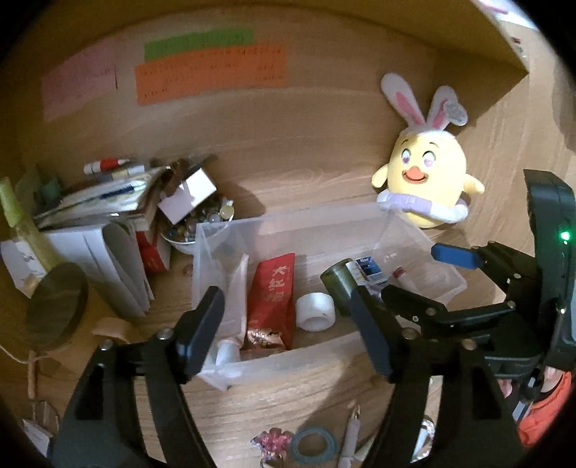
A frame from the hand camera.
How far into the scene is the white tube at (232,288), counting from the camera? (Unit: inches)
9.1 in
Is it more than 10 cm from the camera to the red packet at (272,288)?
yes
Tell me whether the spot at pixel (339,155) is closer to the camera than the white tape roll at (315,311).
no
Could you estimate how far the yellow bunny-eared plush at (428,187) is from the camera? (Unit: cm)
29.2 cm
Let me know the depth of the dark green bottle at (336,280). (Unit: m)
0.213 m
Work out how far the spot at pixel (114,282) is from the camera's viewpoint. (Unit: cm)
17.0 cm
